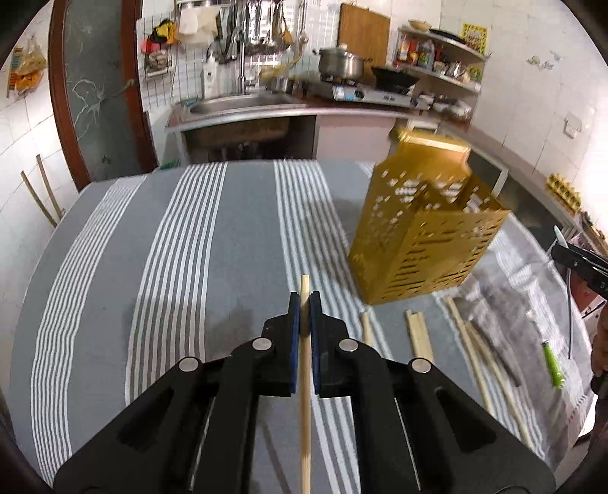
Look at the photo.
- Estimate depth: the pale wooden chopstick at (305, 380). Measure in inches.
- I'd estimate 3.8 inches.
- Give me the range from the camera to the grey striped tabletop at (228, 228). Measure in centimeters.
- About 29.6 centimeters from the camera.
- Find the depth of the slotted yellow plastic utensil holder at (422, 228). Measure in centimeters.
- About 16.4 centimeters.
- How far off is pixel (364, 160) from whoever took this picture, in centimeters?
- 121.9 centimeters or so.
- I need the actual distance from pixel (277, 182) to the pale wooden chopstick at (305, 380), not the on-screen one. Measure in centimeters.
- The distance is about 33.2 centimeters.
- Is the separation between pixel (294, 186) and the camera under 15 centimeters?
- No
